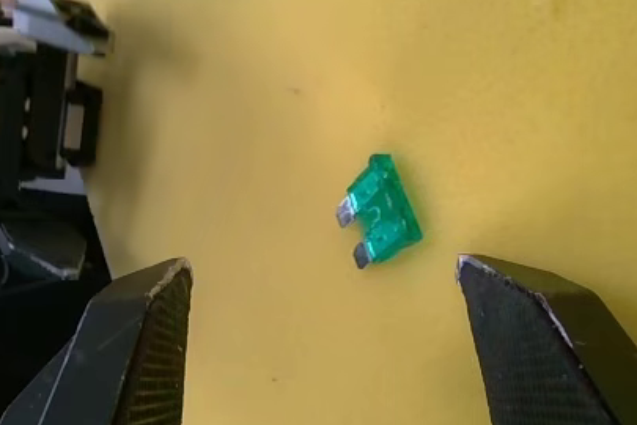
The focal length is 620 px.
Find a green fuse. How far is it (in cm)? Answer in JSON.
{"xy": [378, 202], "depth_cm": 11.8}
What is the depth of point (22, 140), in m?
0.244
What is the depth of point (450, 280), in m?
0.107
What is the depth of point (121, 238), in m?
0.254
